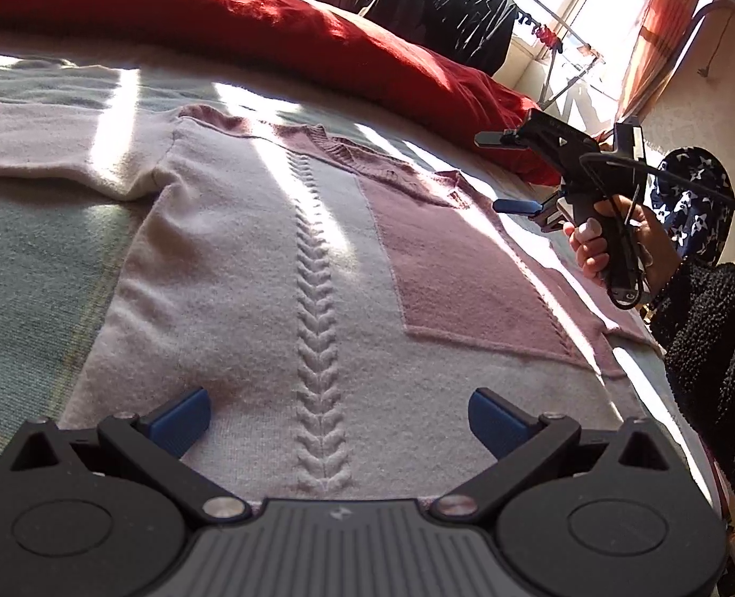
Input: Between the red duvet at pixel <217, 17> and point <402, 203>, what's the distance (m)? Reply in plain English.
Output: Point <402, 203> lies at a distance from the red duvet at pixel <217, 17> of about 0.445 m.
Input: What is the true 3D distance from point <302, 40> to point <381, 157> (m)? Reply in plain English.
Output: A straight line from point <302, 40> to point <381, 157> would be 0.301 m long.
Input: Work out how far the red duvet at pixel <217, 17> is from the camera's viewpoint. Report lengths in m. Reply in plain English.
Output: The distance between the lens and the red duvet at pixel <217, 17> is 0.466 m.
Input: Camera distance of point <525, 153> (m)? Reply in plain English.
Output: The camera is separated from point <525, 153> by 0.811 m.
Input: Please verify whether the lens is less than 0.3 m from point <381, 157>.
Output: nope
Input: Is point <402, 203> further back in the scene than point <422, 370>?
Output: yep
